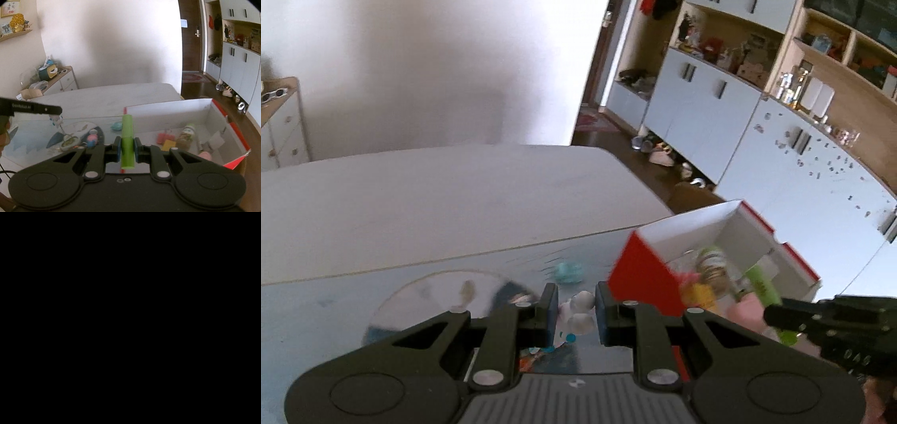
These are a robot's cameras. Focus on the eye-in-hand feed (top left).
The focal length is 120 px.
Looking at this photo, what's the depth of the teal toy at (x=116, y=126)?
About 0.416 meters from the camera.

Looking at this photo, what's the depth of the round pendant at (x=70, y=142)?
About 0.384 meters from the camera.

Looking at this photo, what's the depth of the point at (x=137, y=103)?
About 0.539 meters from the camera.

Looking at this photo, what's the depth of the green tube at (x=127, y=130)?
About 0.144 meters from the camera.

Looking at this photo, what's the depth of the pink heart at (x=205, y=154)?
About 0.247 meters from the camera.

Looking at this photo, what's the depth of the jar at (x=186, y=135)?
About 0.304 meters from the camera.

